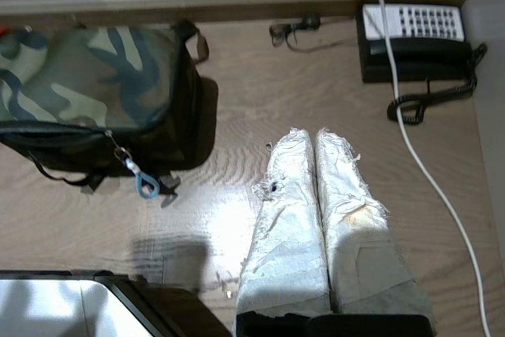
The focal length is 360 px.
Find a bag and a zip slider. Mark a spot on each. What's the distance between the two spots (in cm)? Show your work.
Bag: at (89, 97), depth ≈ 55.4 cm
Zip slider: at (144, 180), depth ≈ 60.5 cm
Gap across the image ≈ 14.6 cm
Depth gap = 60.5 - 55.4 = 5.1 cm
Straight-line distance = sqrt(gap across the image^2 + depth gap^2) = sqrt(14.6^2 + 5.1^2) = 15.5 cm
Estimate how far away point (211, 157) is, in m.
0.709
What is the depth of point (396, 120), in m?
0.712
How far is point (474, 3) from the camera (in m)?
0.693
